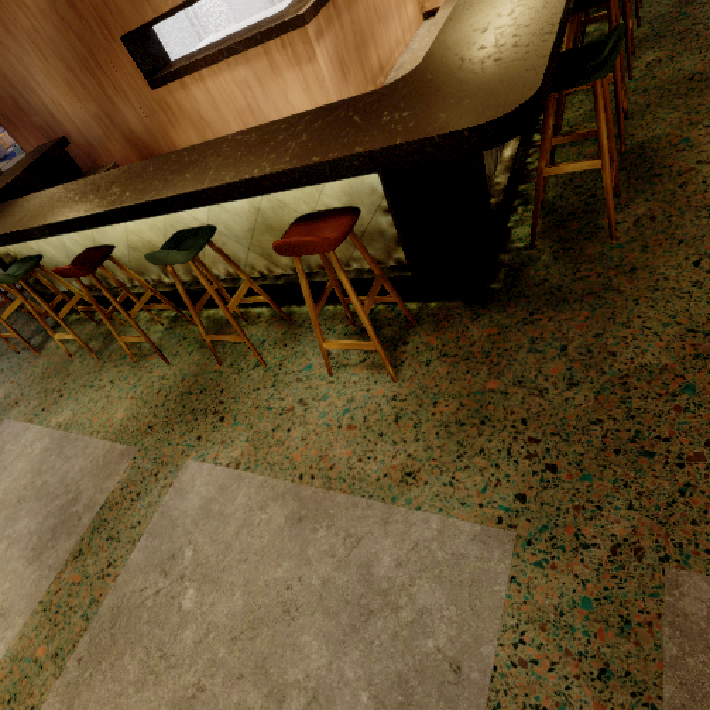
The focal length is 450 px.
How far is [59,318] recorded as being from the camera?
3.86 m

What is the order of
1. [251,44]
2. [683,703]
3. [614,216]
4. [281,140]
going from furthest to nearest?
[251,44] > [614,216] > [281,140] > [683,703]

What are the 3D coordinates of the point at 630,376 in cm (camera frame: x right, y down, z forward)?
(127, 11, 217)

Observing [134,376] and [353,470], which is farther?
[134,376]

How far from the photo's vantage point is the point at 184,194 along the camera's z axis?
244 centimetres

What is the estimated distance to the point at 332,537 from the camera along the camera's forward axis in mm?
2122

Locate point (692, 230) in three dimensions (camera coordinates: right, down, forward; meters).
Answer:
(1.82, -0.66, 2.63)

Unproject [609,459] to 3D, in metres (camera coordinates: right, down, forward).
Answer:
(1.07, 0.45, 1.95)

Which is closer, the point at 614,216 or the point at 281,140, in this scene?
the point at 281,140

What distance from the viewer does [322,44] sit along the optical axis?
188 inches

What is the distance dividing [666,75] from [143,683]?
524 cm

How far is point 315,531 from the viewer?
2.17 meters

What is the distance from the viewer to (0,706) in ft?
6.88

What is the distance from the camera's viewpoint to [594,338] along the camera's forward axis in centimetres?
238

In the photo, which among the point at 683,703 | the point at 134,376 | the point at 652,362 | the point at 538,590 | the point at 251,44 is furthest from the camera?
the point at 251,44

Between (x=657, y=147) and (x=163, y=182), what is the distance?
3.17m

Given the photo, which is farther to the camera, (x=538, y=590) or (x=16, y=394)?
(x=16, y=394)

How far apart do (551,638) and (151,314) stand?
12.1ft

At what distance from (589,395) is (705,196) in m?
1.52

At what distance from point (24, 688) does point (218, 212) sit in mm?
3014

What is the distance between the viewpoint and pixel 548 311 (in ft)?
8.55

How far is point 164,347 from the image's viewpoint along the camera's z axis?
3808 millimetres

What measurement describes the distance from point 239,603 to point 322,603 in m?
0.44
